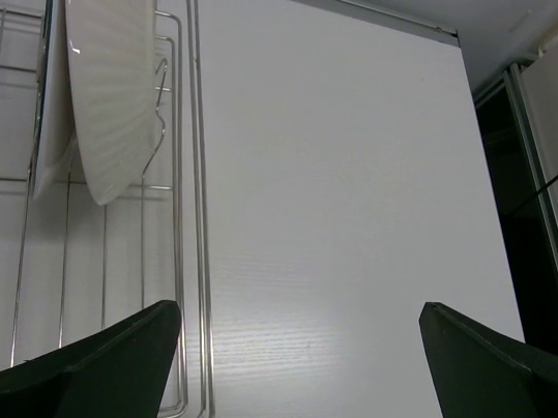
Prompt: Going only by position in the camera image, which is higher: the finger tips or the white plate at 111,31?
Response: the white plate at 111,31

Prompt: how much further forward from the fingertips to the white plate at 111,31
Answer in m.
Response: about 0.15 meters

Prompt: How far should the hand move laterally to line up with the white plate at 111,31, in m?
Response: 0.10 meters left

